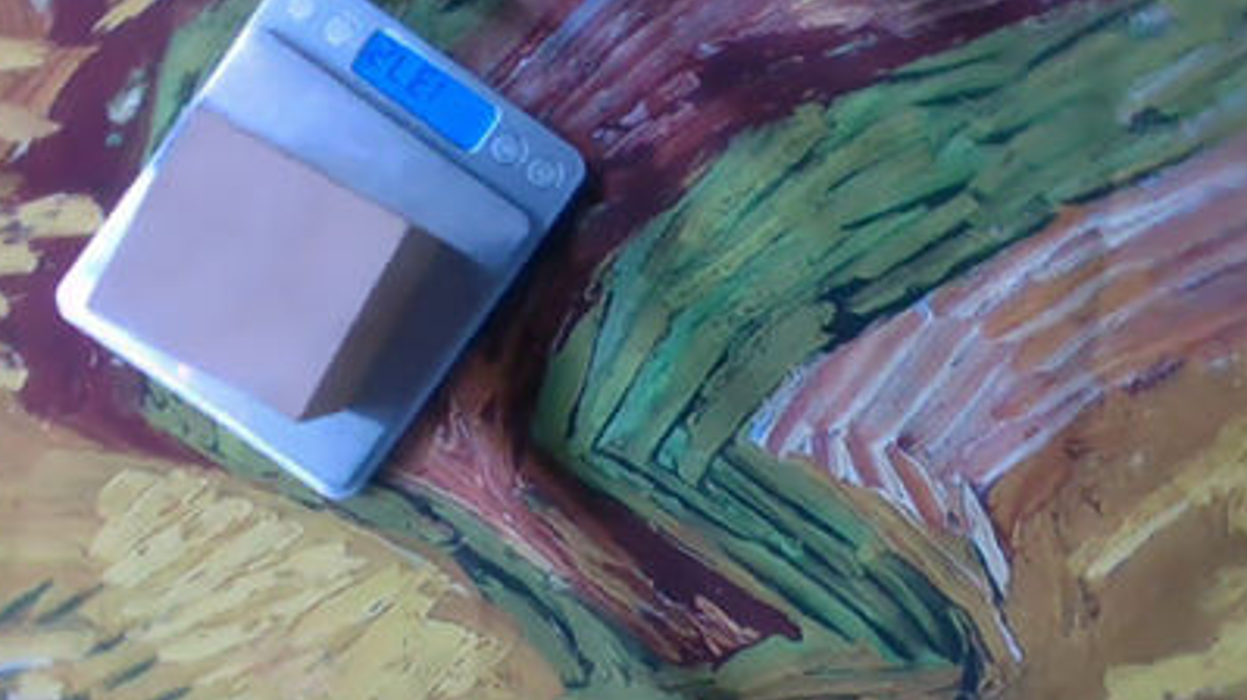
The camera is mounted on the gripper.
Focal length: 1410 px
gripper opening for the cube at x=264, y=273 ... 2.8 inches
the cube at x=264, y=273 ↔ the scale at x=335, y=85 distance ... 3.3 inches
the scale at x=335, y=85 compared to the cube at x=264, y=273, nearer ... The cube
